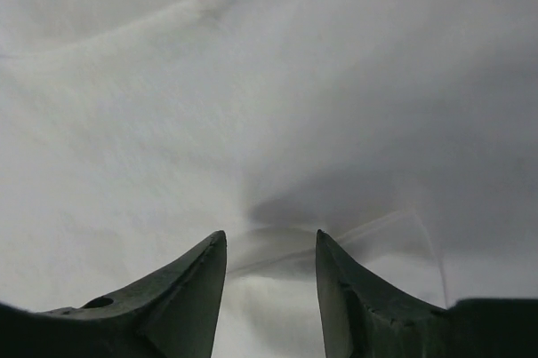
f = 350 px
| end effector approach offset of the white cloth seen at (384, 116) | 1.1 inches. |
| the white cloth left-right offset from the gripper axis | Right 1.7 inches. |
